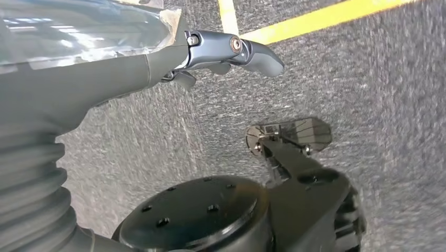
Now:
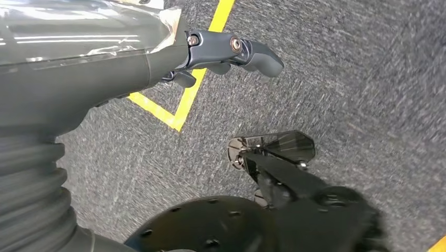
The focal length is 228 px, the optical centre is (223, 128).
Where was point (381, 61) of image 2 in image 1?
[397, 27]
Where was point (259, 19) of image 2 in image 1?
out of view
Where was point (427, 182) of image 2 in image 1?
out of view
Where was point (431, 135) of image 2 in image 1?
out of view
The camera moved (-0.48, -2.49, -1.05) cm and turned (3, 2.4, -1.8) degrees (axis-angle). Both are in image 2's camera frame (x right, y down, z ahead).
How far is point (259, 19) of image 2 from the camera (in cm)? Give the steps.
Same point in image 1: out of view, so can't triangulate
Depth by eye ≈ 56.8 cm
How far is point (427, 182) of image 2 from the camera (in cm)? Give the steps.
Same point in image 1: out of view, so can't triangulate
Depth by eye ≈ 51.7 cm
